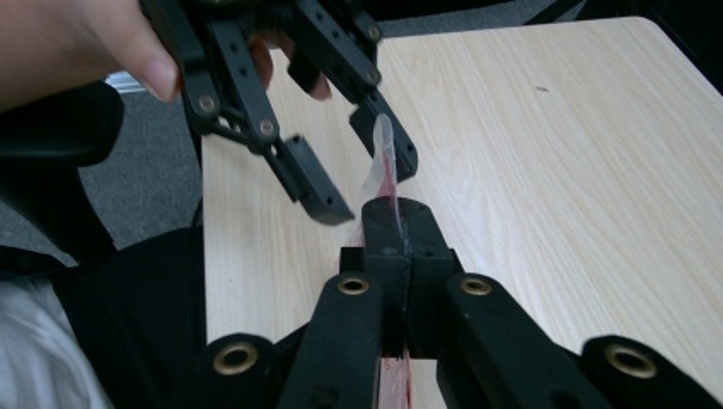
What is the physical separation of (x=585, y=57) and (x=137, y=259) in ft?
1.86

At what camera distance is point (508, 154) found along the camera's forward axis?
0.38 meters

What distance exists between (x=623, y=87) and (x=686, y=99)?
0.07m

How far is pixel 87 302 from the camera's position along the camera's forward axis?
0.34 meters

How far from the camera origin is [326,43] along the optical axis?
0.17 metres

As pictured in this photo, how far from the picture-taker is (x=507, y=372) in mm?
52

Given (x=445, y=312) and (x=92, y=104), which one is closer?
(x=445, y=312)

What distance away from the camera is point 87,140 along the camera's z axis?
28.7 centimetres

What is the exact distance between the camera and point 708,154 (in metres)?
0.39

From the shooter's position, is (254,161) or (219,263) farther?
(254,161)

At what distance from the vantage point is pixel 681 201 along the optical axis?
0.36m

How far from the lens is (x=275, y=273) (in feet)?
1.00

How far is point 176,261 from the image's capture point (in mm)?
375

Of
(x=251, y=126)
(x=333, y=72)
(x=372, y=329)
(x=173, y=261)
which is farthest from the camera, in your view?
(x=173, y=261)

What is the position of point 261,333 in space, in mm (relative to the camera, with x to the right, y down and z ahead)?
(-76, 99, 282)

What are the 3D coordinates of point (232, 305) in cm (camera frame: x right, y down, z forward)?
(-10.1, 8.0, 29.0)

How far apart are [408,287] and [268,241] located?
0.826ft

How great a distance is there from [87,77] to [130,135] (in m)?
0.98

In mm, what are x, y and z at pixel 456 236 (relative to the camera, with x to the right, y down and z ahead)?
(85, 29, 331)

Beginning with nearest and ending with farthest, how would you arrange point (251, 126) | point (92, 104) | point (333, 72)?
point (251, 126)
point (333, 72)
point (92, 104)

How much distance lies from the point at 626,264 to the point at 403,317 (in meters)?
0.33

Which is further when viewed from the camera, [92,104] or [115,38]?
[92,104]

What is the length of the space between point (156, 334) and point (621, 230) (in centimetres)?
43.7
